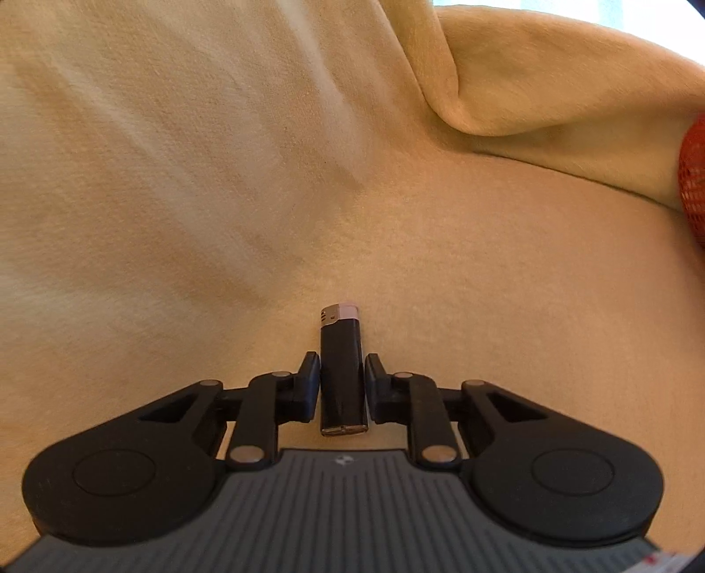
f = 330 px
How far does the camera sit from the surface at [65, 294] in cm? Reply in plain English.
The camera is 9.6 centimeters from the surface at [65, 294].

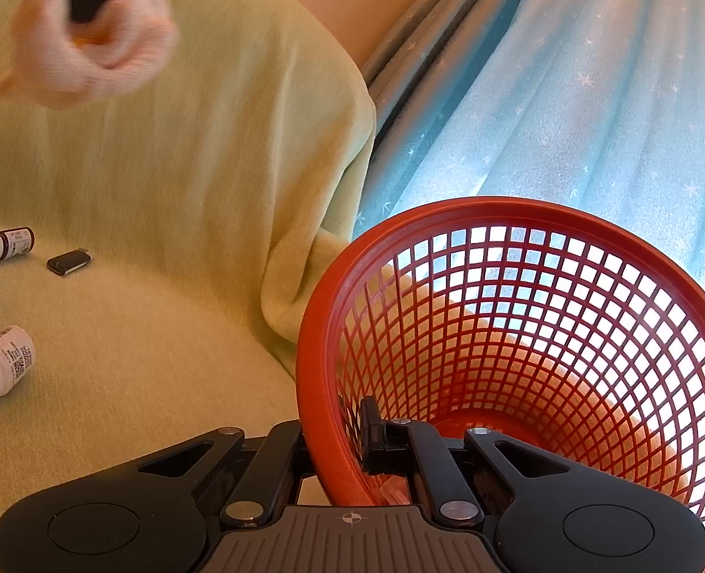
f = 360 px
How far does the camera sit from the surface at [330, 110] in cm? Reply in plain English.
The camera is 43.6 centimeters from the surface at [330, 110].

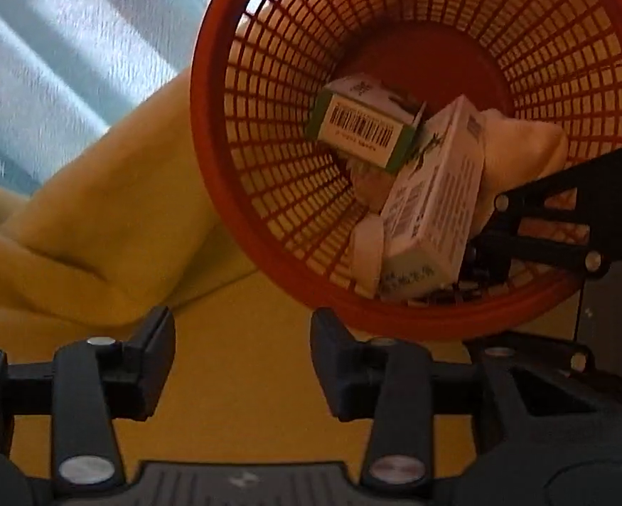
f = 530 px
How far does the camera sit from the surface at [553, 298] in cm? Reply in plain English.
The camera is 20.5 centimeters from the surface at [553, 298].

